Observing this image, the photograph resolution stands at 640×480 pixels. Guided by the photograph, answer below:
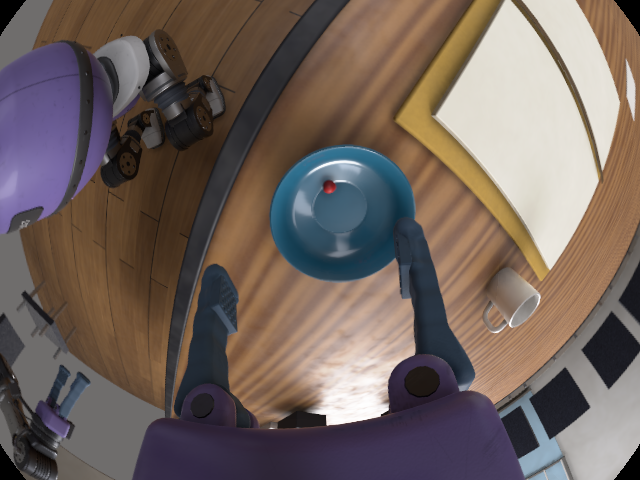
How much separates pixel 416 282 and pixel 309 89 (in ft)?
0.68

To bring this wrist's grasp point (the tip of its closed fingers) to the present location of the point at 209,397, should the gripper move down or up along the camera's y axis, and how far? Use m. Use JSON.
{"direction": "down", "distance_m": 0.036}

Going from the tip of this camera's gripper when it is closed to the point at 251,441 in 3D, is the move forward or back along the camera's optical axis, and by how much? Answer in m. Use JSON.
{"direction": "back", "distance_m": 0.103}

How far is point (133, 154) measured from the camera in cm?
61.9

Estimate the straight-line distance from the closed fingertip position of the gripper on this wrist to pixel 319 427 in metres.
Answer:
0.10

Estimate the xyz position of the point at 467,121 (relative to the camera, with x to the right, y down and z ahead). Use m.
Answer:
(0.161, -0.129, 0.190)

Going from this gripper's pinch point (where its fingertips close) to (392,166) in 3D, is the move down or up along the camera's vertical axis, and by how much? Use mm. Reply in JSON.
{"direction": "up", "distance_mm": 79}

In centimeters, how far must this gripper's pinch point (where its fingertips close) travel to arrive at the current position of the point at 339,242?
13.3

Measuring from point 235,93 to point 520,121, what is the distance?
0.97 metres

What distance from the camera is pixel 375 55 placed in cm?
17.8

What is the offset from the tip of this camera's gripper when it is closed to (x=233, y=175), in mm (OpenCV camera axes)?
(-86, -81, 90)

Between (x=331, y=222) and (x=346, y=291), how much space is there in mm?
110

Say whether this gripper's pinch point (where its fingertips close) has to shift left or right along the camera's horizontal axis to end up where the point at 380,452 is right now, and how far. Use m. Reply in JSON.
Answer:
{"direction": "right", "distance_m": 0.017}

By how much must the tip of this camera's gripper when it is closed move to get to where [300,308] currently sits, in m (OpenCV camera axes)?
(-0.022, 0.087, 0.189)

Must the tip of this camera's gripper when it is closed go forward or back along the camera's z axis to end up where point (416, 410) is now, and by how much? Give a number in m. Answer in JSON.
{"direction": "back", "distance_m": 0.102}

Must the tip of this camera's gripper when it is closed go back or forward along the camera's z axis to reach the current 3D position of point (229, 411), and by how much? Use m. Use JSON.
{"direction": "back", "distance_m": 0.085}

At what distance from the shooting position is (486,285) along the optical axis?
1.096 ft

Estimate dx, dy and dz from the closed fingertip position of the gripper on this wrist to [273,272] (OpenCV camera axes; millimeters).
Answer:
(-54, 30, 157)

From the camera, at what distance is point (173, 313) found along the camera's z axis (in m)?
0.31

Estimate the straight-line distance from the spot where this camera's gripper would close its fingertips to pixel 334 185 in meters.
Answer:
0.12
